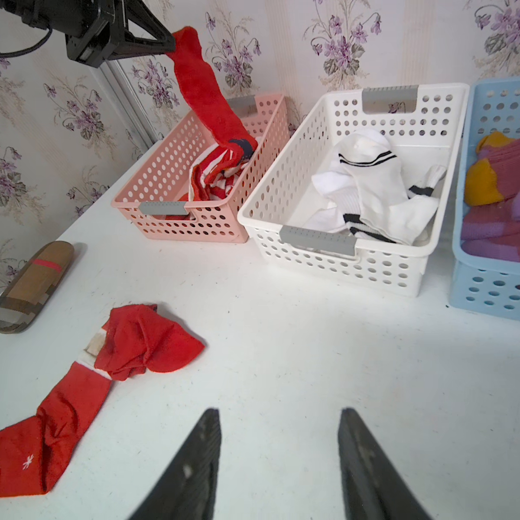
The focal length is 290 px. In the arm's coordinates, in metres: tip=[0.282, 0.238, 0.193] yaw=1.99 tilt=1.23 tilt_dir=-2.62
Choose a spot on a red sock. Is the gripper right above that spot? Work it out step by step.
Red sock: at (21, 461)
Where the gripper would land: (340, 497)
Gap right in the image ≈ -0.319 m
Gap up in the image ≈ 0.029 m
Image right, in the arm's axes = (cos(yaw), sin(yaw)) = (cos(1.99), sin(1.99)) = (-0.407, 0.913)
Image up, in the arm's axes = (-sin(yaw), cos(yaw)) = (-0.913, -0.407)
Move = gap right * image right + gap up * image up = -0.319 * (-0.407, 0.913) + 0.029 * (-0.913, -0.407) = (0.103, -0.303) m
New position = tip + move = (0.282, 0.238) + (0.103, -0.303) = (0.385, -0.065) m
Length of the move = sqrt(0.103^2 + (-0.303)^2) = 0.320 m
Lined up (within 0.02 m)? 0.320 >= 0.02, so no
